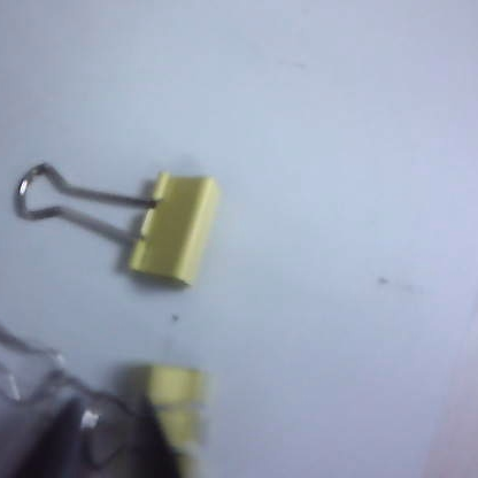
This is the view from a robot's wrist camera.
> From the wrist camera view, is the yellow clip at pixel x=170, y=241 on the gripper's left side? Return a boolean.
false
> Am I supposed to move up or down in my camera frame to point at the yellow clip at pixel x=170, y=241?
up
